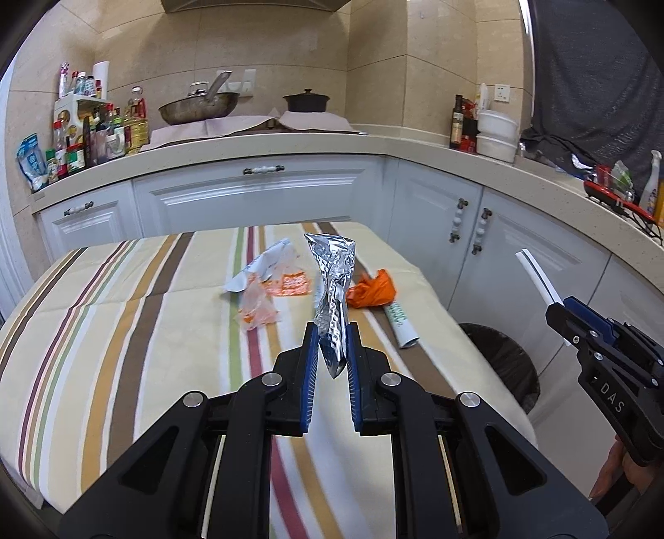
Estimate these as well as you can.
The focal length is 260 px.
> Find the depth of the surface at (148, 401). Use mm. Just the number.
163
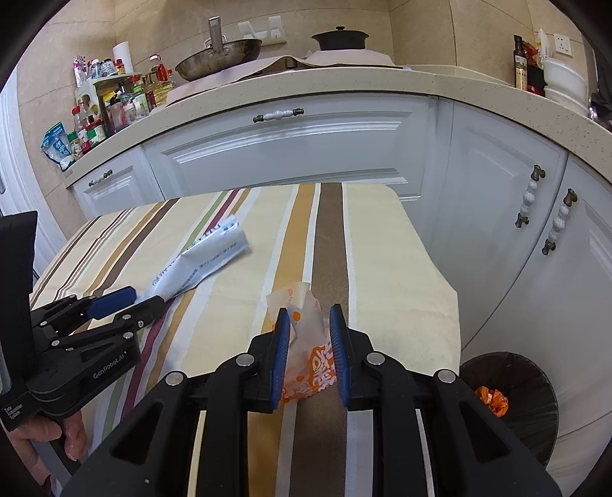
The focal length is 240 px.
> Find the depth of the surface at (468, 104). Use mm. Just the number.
342
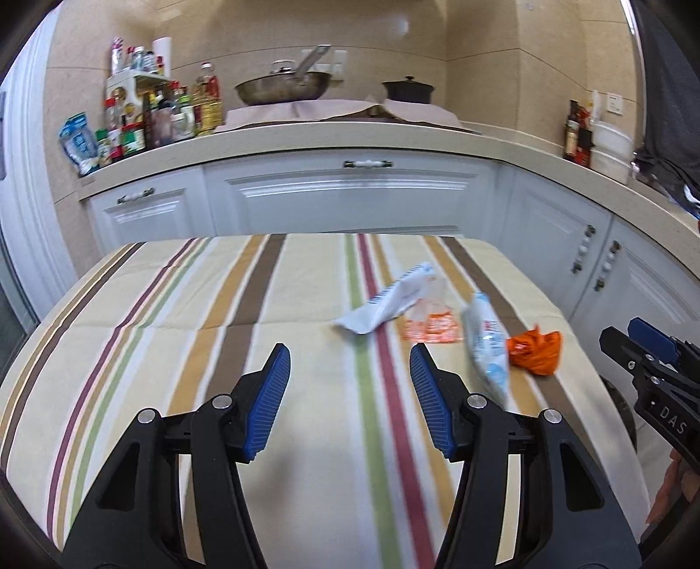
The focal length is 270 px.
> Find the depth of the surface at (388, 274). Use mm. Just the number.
342
